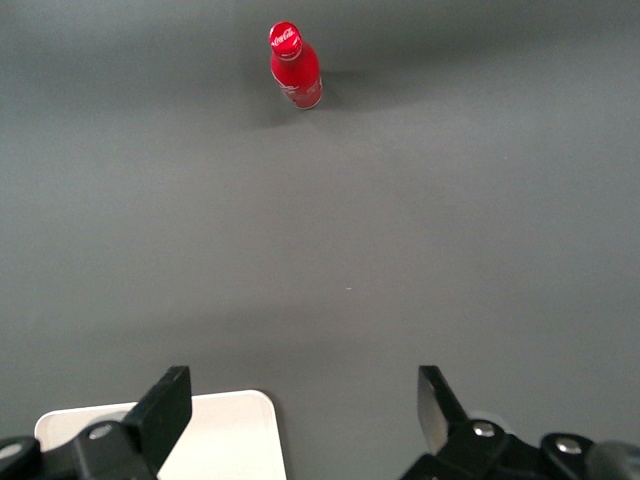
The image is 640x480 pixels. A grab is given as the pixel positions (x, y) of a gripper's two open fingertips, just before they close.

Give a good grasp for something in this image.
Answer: [[272, 84], [306, 18]]

